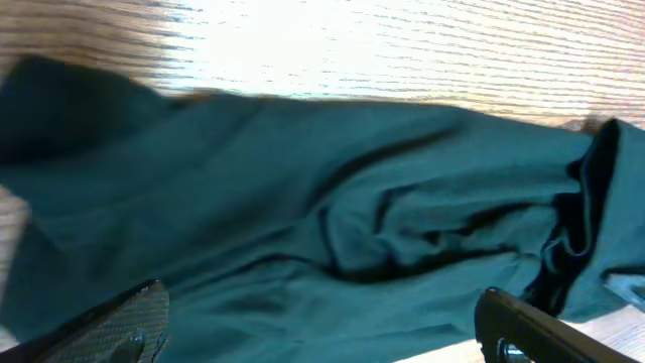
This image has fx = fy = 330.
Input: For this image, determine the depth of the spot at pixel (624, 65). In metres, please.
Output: 0.241 metres from the camera.
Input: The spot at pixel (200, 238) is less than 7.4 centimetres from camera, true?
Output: No.
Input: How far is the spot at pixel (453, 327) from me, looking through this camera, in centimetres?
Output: It's roughly 26.6 centimetres from the lens.
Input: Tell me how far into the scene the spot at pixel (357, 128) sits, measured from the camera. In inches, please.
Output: Its depth is about 6.9 inches.
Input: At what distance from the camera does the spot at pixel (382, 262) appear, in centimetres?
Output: It's roughly 21.1 centimetres from the lens.
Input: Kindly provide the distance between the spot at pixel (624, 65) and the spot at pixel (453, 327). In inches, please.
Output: It's about 9.4 inches.
